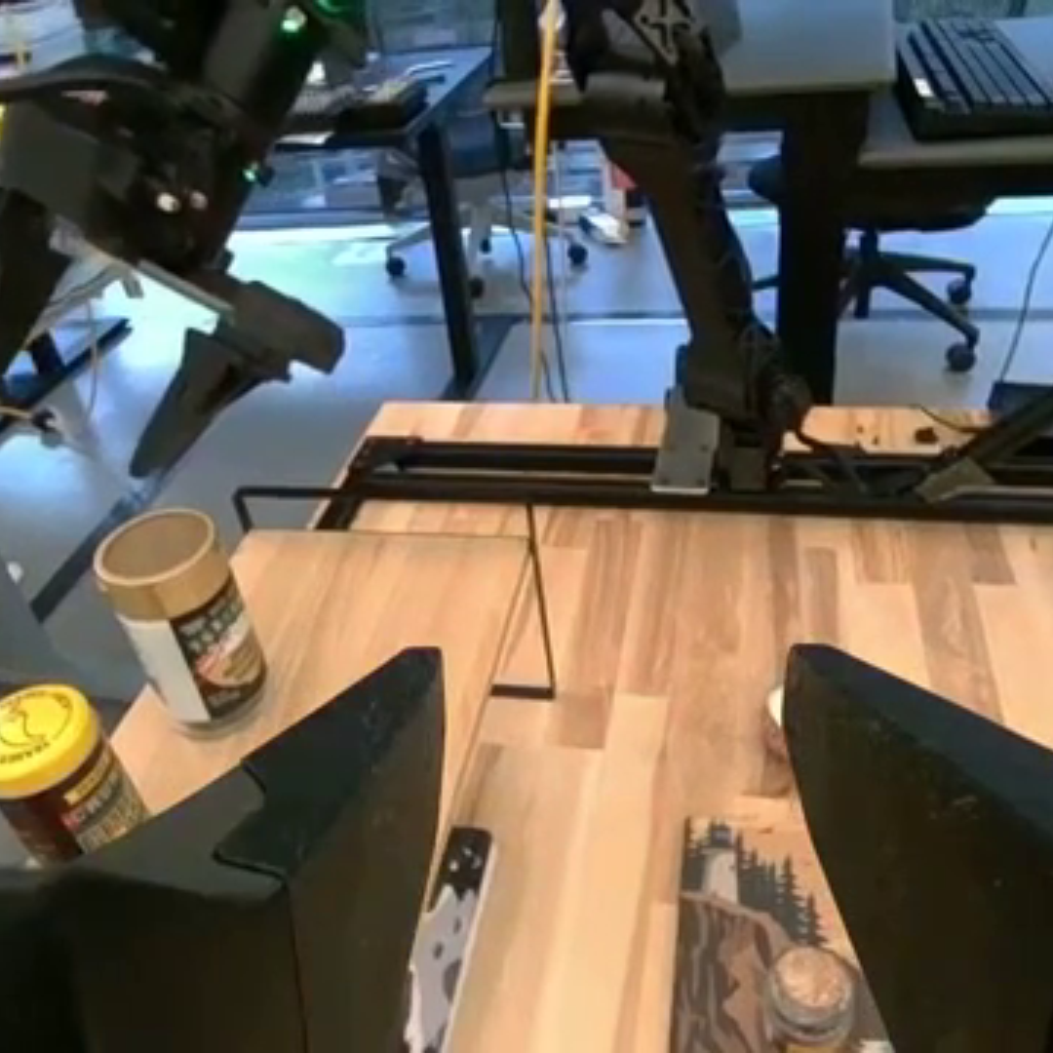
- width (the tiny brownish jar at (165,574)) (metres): 0.054
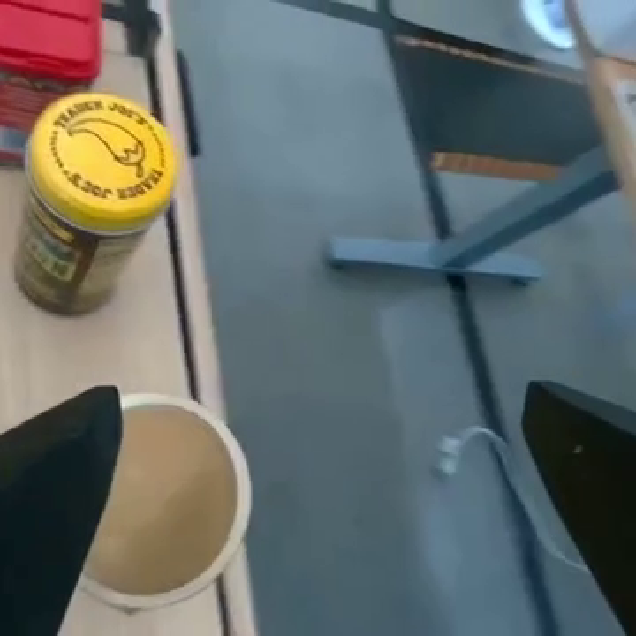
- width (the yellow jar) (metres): 0.044
